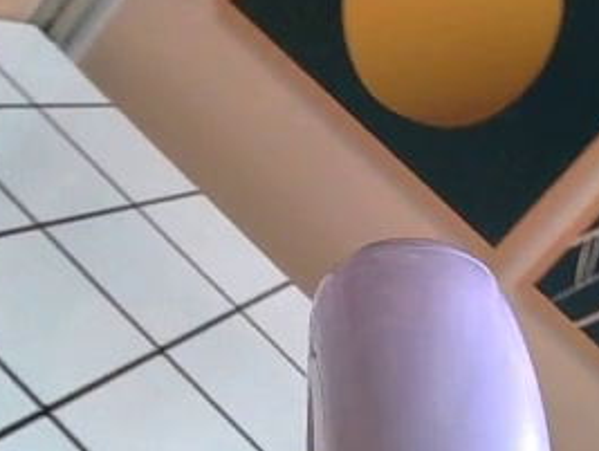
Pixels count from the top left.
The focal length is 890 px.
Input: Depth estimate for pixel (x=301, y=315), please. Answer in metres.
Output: 0.656 metres.
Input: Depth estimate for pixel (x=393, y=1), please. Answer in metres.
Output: 0.712 metres.
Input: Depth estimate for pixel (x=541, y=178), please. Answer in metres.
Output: 0.686 metres.
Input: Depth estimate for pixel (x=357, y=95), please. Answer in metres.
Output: 0.733 metres.
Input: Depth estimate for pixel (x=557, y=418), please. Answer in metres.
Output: 0.702 metres.
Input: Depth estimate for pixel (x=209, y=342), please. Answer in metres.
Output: 0.549 metres.
